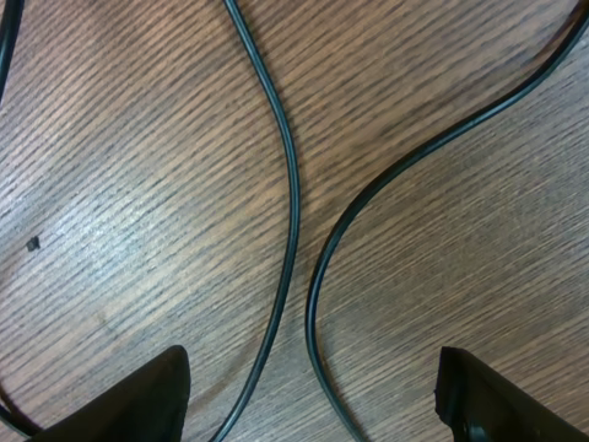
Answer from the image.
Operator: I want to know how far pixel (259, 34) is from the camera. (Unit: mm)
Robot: 119
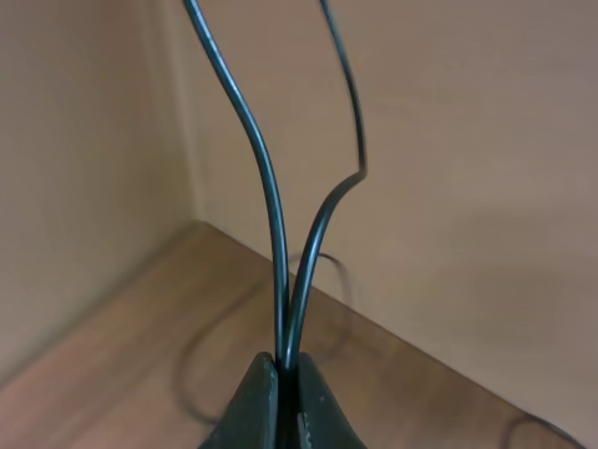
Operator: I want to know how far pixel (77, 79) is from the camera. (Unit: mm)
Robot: 426
